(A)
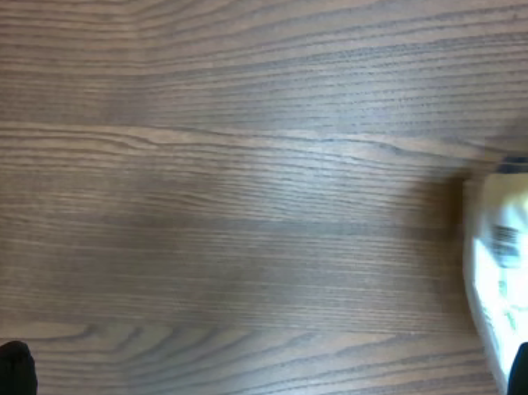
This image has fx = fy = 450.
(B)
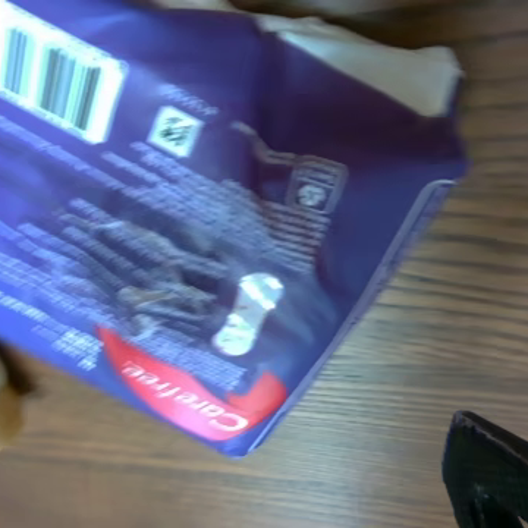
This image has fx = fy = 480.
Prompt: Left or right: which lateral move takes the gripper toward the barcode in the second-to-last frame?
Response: Right

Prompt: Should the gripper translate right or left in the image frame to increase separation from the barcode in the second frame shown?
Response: Right

